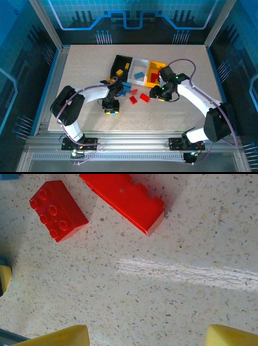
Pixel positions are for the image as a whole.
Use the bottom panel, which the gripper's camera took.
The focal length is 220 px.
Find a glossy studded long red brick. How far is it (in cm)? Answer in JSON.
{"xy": [122, 195], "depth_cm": 15.2}
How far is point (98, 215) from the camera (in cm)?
20.4
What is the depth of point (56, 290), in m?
0.27
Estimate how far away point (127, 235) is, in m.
0.20
